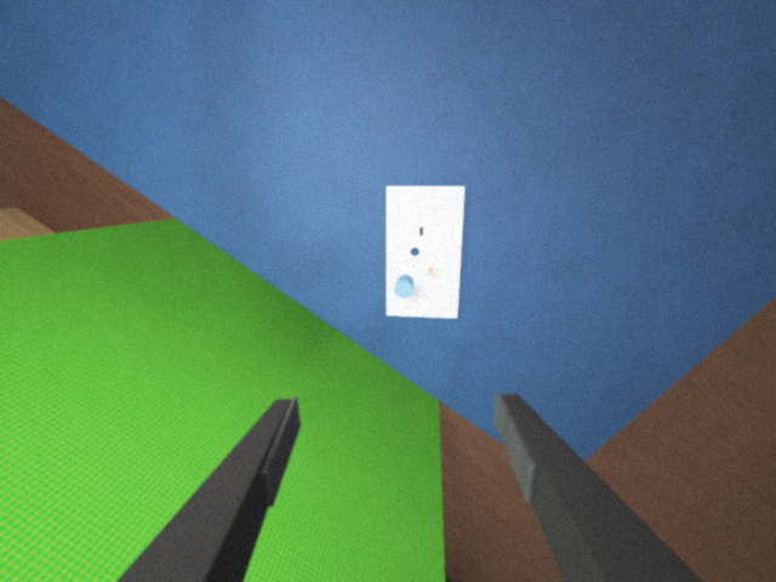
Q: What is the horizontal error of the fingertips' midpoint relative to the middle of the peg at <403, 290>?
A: 0.05 metres.
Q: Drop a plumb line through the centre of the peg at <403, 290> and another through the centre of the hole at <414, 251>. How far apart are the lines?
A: 0.05 metres.
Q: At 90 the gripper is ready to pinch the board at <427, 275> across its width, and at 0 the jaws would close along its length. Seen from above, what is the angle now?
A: 88 deg.
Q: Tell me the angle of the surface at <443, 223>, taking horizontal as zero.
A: 0 deg.
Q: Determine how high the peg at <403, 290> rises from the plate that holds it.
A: 0.04 metres.
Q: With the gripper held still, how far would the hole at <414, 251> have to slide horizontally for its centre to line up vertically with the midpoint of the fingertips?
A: 0.01 metres.
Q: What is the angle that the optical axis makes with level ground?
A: 73 deg.
